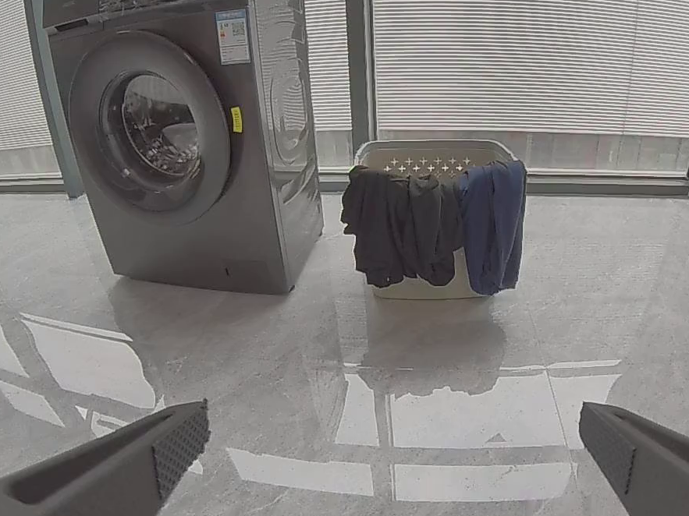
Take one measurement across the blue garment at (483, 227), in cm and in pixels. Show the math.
Actual size ~ 12.9 cm
Edges: (462, 227), (522, 227)
Apparent size = 522 - 462 = 60 px
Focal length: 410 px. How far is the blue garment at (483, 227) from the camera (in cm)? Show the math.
Depth = focal length * actual size / apparent size = 410 * 12.9 / 60 = 88.2 cm
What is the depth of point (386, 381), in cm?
78.2
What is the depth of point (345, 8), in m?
1.414
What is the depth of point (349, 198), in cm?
88.8
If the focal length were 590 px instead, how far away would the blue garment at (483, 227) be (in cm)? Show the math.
Depth = focal length * actual size / apparent size = 590 * 12.9 / 60 = 126.8 cm
